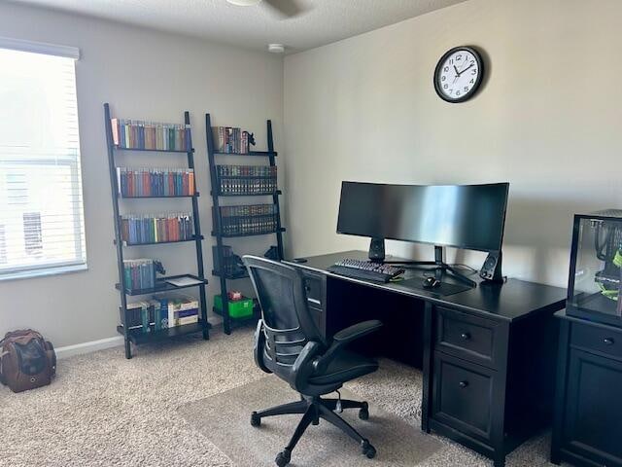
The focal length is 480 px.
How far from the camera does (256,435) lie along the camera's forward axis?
2398 millimetres

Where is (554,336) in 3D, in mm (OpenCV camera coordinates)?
(1218, 513, 2385)

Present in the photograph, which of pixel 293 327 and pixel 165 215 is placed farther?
pixel 165 215

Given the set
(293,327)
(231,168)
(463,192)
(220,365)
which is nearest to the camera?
(293,327)

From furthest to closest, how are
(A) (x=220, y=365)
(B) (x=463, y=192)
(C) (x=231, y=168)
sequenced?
(C) (x=231, y=168)
(A) (x=220, y=365)
(B) (x=463, y=192)

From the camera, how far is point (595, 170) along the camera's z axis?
2.46 metres

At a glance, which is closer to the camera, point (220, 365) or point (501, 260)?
point (501, 260)

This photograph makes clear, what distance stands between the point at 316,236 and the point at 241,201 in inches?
29.0

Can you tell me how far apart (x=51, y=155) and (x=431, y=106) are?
103 inches

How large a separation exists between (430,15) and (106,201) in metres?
2.60

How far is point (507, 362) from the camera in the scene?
6.84 ft

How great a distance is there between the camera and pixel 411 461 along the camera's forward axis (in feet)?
7.24

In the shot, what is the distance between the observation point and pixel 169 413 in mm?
2604

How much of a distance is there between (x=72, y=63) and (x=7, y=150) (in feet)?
2.41

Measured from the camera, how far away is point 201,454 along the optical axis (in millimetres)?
2225

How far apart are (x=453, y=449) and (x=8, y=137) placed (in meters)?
3.24

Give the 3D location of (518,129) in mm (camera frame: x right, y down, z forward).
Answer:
(1195, -596, 2746)

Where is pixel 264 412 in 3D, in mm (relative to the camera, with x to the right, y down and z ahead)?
(-237, 916, 2447)

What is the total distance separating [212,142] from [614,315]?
3.03 metres

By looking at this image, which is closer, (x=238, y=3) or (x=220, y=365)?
(x=238, y=3)

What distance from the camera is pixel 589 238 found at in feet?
6.98

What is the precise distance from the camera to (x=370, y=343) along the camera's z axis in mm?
3406

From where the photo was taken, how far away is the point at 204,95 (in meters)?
3.90
